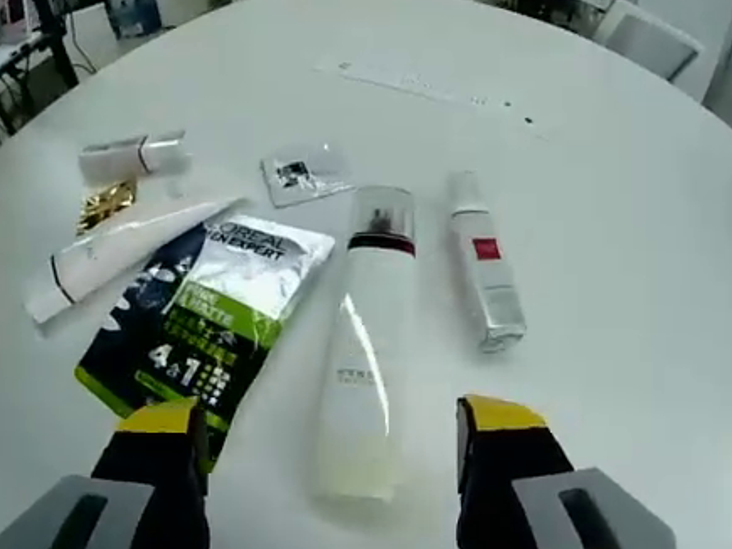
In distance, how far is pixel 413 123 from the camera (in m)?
0.317

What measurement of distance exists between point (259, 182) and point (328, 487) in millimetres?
224

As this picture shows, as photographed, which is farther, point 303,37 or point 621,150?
point 303,37

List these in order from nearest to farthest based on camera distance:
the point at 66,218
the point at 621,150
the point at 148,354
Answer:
the point at 148,354
the point at 66,218
the point at 621,150

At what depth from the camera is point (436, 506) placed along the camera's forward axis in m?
0.147

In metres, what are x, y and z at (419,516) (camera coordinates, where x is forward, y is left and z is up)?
(0.144, -0.029, -0.119)

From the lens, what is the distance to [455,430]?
170 millimetres

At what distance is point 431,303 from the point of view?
0.690 ft

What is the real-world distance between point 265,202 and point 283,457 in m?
0.178

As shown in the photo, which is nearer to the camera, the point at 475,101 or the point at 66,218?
the point at 66,218

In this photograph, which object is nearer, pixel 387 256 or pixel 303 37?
pixel 387 256

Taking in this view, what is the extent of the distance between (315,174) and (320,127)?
7.0cm

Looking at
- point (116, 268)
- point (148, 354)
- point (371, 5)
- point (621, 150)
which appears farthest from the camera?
point (371, 5)

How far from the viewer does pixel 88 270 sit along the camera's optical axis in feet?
0.610

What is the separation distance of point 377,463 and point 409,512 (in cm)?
4.8

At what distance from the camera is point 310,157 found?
28.2 cm

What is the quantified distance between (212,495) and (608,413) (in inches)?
8.93

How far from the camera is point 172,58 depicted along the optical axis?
0.440 metres

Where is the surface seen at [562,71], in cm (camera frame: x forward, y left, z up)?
(44.0, -32.7, 31.3)

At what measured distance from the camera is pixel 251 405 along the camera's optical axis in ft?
0.565

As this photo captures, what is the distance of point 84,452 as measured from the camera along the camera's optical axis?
0.142 metres

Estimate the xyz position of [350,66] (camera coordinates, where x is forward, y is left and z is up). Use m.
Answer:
(0.391, 0.014, 0.259)
